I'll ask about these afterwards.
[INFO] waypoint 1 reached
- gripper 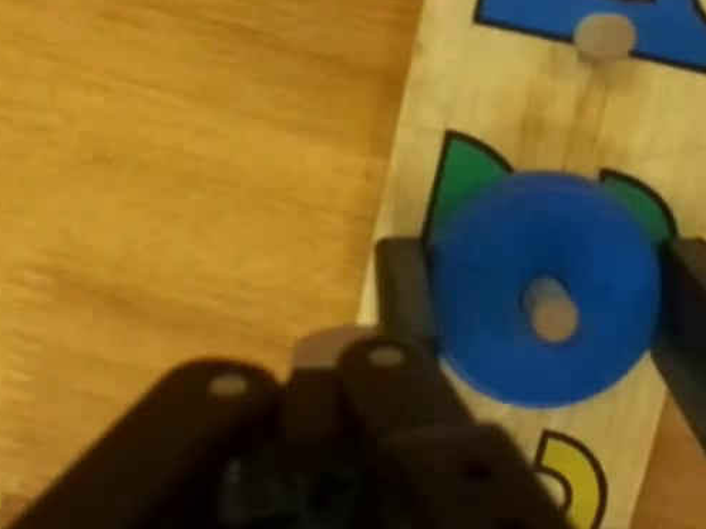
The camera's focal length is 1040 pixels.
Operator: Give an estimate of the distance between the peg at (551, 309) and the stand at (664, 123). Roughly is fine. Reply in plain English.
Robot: Straight-line distance, the peg at (551, 309) to the stand at (664, 123): 4 cm.
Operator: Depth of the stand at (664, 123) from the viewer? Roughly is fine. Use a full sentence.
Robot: The stand at (664, 123) appears at a camera distance of 17 cm.
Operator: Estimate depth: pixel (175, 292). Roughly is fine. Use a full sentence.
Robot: As far as I can tell, pixel (175, 292) is 19 cm from the camera.
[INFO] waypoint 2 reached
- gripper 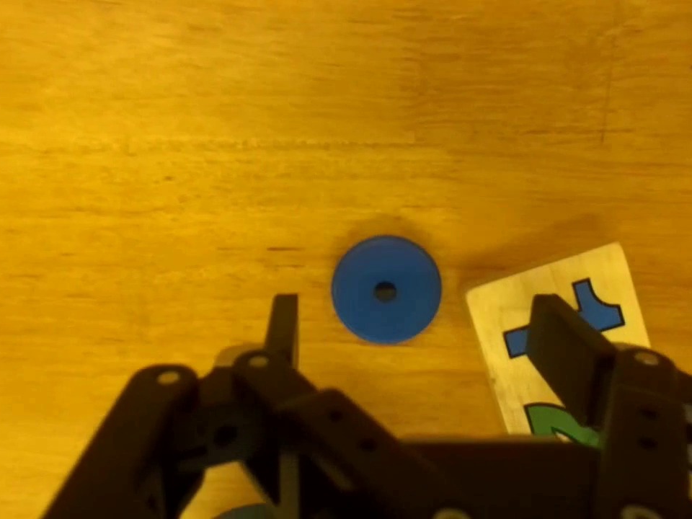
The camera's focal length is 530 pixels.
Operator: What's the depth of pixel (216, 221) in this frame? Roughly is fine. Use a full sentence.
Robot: In this image, the depth of pixel (216, 221) is roughly 19 cm.
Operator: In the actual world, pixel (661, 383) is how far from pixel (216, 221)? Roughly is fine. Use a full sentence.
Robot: Measured in 3D, the distance from pixel (661, 383) to pixel (216, 221) is 14 cm.
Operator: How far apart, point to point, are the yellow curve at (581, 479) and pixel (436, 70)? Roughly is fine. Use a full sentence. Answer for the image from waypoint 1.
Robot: The distance separating the yellow curve at (581, 479) and pixel (436, 70) is roughly 8 cm.
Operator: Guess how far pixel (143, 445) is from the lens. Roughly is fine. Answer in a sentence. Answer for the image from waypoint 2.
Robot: The distance between the camera and pixel (143, 445) comes out to 9 cm.
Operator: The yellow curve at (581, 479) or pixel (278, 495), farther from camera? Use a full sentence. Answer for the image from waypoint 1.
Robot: From the camera's viewpoint, the farther of the yellow curve at (581, 479) and pixel (278, 495) is the yellow curve at (581, 479).
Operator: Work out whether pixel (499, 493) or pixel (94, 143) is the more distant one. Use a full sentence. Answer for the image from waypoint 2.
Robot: Comparing how far pixel (499, 493) and pixel (94, 143) are from the camera, the farther is pixel (94, 143).
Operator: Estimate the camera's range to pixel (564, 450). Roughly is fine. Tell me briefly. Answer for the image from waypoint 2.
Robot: Pixel (564, 450) is at a depth of 10 cm.
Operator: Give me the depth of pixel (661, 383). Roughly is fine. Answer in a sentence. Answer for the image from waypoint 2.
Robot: The distance between the camera and pixel (661, 383) comes out to 11 cm.
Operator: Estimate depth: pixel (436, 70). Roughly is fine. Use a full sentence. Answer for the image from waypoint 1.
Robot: From where the picture was taken, pixel (436, 70) is about 17 cm away.
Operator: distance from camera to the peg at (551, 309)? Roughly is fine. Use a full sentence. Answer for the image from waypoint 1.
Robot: As far as I can tell, the peg at (551, 309) is 16 cm from the camera.
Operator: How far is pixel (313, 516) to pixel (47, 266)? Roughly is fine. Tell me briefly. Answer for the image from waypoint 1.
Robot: The 3D distance between pixel (313, 516) and pixel (47, 266) comes to 9 cm.
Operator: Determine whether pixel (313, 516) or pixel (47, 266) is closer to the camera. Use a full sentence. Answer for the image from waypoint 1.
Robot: Of pixel (313, 516) and pixel (47, 266), the lower depth value goes to pixel (313, 516).
